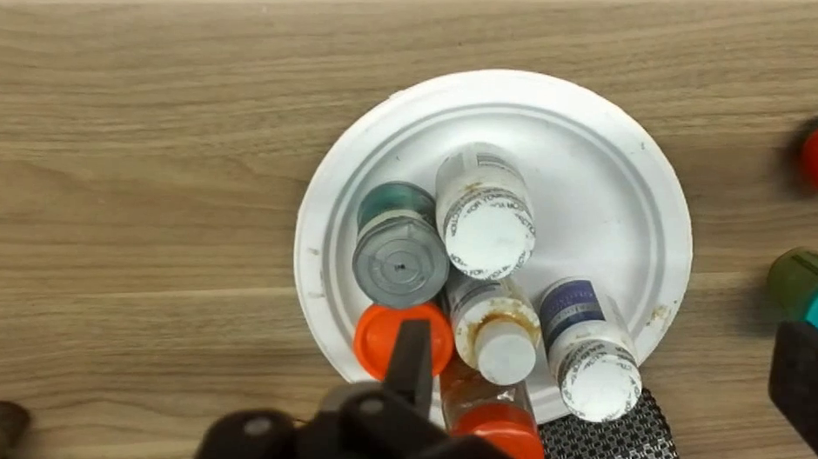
<question>If I push the white plate seen at (591, 162) from its right side, will it move toward the centre or away from the centre of the photo?</question>
<answer>toward the centre</answer>
<question>Does the right half of the photo contain more or less of the white-capped bottle seen at (587, 338) than the left half?</question>
<answer>more</answer>
